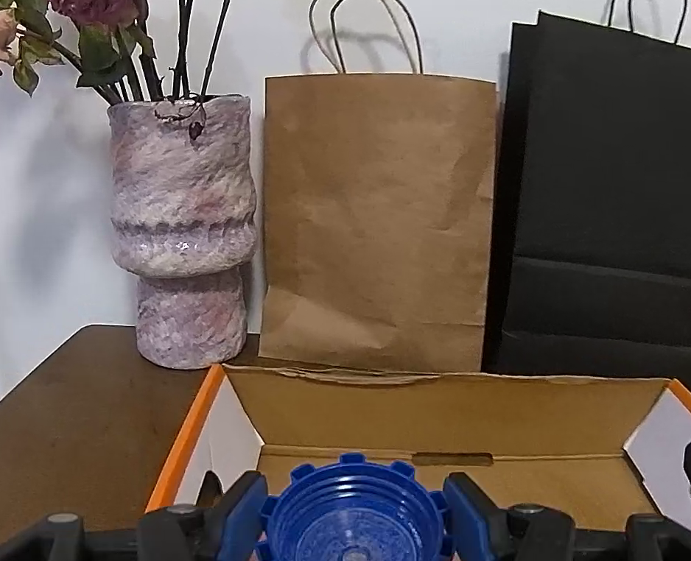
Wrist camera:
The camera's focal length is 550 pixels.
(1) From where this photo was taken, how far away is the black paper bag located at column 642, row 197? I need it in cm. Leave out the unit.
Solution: 40.4
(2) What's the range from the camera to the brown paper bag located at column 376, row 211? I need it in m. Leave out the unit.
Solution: 0.477
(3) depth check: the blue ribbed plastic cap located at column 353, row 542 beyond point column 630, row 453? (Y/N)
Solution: N
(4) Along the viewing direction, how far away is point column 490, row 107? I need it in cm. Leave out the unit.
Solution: 45.5
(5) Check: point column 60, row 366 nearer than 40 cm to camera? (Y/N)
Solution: N
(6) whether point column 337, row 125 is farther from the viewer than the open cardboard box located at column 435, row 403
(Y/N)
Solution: Y
